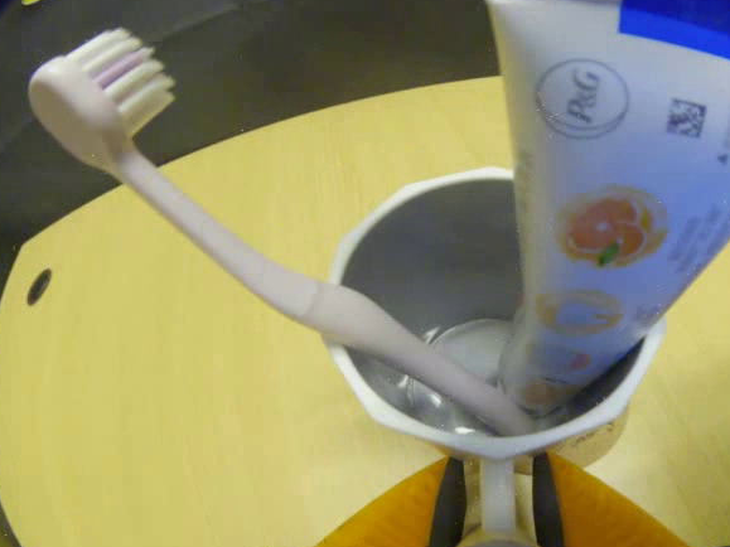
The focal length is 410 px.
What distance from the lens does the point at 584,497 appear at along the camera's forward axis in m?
0.080

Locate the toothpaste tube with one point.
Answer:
(662, 145)

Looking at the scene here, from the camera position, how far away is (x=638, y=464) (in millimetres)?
139

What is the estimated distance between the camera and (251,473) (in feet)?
0.673

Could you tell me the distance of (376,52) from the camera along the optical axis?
44.4 centimetres

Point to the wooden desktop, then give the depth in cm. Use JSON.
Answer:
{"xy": [158, 372], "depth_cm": 26.0}

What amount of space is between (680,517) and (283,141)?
1.616 ft

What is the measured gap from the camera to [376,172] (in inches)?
13.22

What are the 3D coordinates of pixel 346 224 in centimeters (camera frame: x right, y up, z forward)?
(-1.5, 4.0, 29.5)

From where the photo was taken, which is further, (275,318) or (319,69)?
(319,69)

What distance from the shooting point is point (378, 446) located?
0.638 ft

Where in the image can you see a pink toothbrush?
(233, 252)

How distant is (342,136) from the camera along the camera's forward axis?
1.308 feet

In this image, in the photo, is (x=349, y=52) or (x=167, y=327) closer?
(x=167, y=327)

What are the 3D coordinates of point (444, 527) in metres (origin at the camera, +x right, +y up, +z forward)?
(0.015, -0.071, 0.080)

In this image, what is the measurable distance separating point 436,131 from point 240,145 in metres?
0.239

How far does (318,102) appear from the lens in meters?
0.493

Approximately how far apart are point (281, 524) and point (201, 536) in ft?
0.207

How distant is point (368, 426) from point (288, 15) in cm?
49.4

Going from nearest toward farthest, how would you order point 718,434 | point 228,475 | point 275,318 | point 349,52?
point 718,434
point 228,475
point 275,318
point 349,52

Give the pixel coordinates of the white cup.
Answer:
[416, 252]
